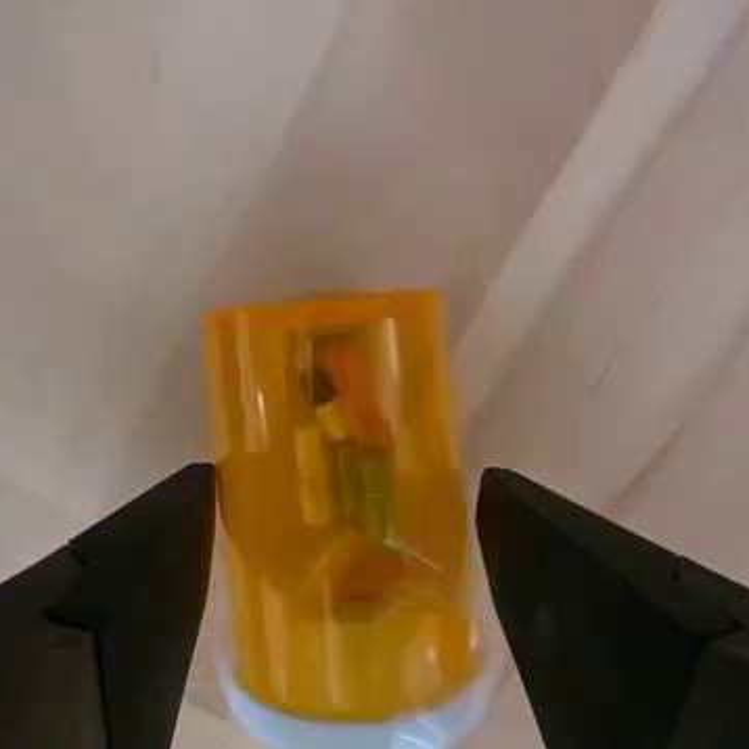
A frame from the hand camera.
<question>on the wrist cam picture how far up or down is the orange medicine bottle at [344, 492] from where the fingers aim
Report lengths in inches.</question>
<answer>Up: 0.2in</answer>
